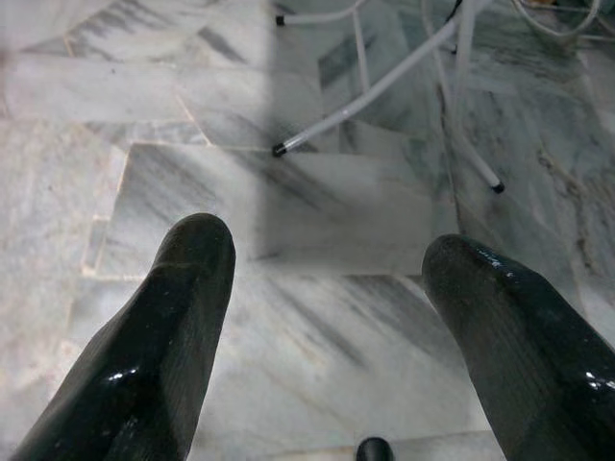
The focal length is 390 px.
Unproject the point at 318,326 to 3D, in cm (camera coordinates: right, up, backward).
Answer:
(1.3, -18.5, -76.2)

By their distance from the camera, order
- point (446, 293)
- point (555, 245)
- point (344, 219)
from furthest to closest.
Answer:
point (555, 245), point (344, 219), point (446, 293)

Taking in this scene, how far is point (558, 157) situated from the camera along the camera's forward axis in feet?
3.858

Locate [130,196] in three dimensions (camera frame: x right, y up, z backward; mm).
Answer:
(-372, 71, -798)

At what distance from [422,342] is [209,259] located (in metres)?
0.788

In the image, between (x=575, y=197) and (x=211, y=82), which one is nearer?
(x=211, y=82)

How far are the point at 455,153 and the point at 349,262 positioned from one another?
0.472 meters

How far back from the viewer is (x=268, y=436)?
25.76 inches

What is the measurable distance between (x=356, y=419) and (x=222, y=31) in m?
1.016

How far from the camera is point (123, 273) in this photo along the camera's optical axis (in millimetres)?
723

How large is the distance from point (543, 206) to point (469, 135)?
0.278 meters

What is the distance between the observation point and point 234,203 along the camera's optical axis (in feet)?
2.775

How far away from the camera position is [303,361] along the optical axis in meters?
0.724

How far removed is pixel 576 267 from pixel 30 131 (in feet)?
4.305

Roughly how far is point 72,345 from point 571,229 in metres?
1.186

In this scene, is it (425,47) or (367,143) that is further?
(367,143)

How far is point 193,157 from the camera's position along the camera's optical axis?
2.858ft

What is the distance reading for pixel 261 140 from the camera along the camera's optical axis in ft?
3.060

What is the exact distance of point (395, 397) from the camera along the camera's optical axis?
0.736 m

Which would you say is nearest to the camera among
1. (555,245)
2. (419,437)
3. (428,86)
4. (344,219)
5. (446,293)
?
(446,293)

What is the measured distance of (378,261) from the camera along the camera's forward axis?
33.88 inches

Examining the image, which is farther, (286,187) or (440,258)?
(286,187)

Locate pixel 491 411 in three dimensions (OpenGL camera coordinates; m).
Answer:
(0.034, -0.034, -0.073)
